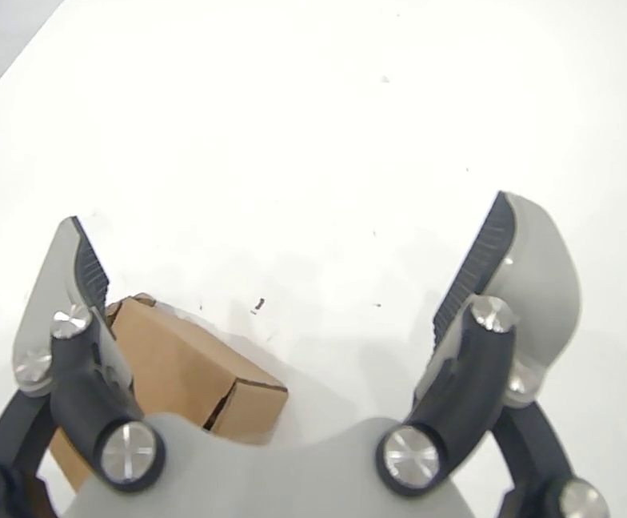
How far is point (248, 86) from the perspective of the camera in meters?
0.34

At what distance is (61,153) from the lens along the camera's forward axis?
14.23 inches

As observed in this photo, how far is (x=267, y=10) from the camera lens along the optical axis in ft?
1.25

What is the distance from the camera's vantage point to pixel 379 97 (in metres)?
0.31

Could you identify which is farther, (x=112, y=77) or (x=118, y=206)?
(x=112, y=77)

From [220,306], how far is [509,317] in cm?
21.4

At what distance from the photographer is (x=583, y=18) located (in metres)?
0.30

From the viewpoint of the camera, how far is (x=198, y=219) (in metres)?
0.30

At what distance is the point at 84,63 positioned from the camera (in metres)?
0.41

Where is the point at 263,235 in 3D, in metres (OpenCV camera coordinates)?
(-0.032, -0.017, 0.283)

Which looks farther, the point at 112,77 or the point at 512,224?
the point at 112,77

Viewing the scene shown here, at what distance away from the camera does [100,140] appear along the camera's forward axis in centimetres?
35.6

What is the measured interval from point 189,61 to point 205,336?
0.999 ft

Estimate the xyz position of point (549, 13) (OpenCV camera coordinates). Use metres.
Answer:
(0.199, -0.202, 0.308)

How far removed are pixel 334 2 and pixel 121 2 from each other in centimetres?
31.6

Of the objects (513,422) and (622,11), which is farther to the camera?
(622,11)

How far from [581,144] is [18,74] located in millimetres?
628

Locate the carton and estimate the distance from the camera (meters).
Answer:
(190, 365), 0.164 meters
